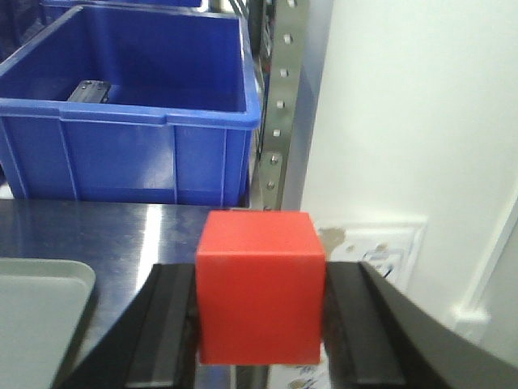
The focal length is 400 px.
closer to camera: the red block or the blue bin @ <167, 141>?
The red block

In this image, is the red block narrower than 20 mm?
No

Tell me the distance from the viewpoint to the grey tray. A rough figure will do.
389 mm

